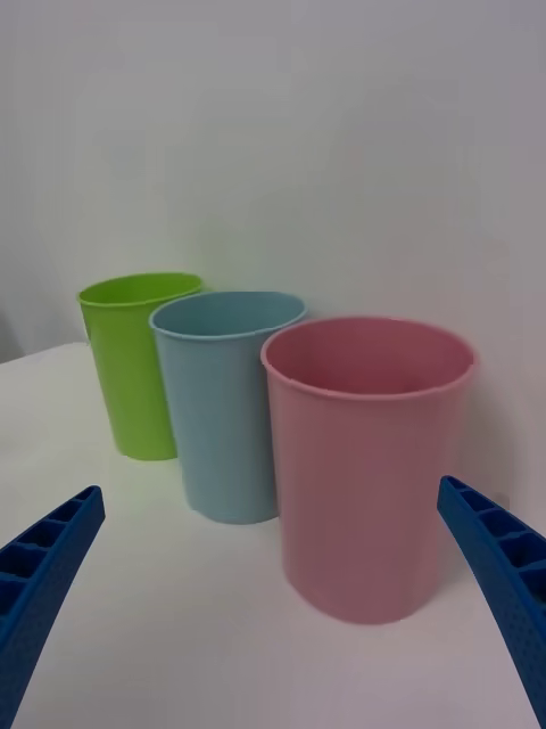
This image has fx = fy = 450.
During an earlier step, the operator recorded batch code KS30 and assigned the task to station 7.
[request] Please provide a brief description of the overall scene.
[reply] Three round, open-topped containers stand in a row near a plain pale wall: a green one on the left, a blue-grey one in the middle and a pink one on the right. Two blue gripper fingers are visible at the left and right edges of the view.
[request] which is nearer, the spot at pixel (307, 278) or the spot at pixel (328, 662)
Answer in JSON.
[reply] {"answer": "spot at pixel (328, 662)"}
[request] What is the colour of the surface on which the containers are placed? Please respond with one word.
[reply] White
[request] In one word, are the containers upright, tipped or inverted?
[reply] Upright
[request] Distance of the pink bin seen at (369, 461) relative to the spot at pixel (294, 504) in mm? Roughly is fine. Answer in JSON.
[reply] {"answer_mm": 88}
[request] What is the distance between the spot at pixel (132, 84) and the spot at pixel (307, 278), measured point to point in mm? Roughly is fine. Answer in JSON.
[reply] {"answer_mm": 382}
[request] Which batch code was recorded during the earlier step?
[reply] Batch code KS30
